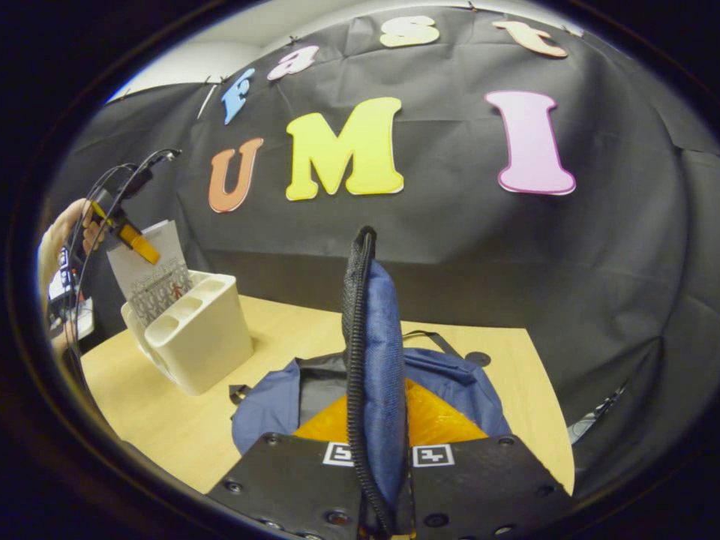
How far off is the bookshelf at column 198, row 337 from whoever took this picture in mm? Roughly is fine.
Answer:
Approx. 353 mm.
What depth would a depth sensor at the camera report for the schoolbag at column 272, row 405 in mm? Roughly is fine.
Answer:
Approx. 303 mm.
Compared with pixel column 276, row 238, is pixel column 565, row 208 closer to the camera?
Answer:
Yes.
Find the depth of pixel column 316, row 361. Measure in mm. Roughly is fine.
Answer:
Approx. 428 mm.
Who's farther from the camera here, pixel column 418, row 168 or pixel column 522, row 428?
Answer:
Pixel column 418, row 168.
